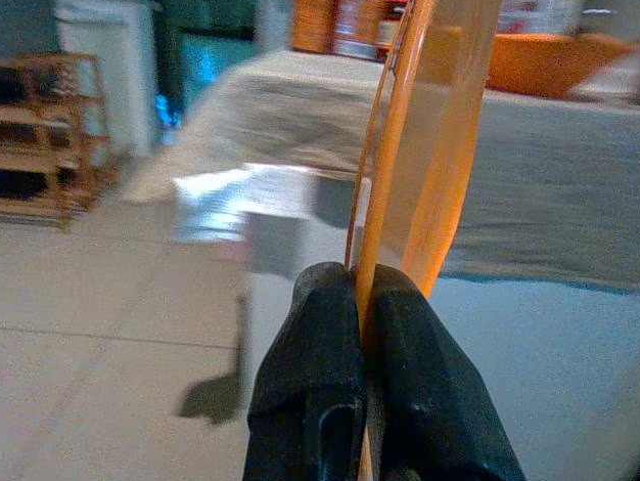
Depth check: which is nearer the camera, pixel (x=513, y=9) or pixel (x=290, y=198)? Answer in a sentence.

In the comparison between pixel (x=513, y=9) and pixel (x=290, y=198), the closer to the camera is pixel (x=290, y=198).

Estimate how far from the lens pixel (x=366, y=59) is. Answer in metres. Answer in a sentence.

Along the camera's viewing axis, pixel (x=366, y=59) is 0.785 m out.

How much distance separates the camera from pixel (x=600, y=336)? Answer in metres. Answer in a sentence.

In camera coordinates, pixel (x=600, y=336) has a depth of 0.561 m.

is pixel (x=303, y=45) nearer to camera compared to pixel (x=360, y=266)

no

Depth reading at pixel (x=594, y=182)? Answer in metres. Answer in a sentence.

The camera's distance to pixel (x=594, y=182) comes out to 0.441 m.

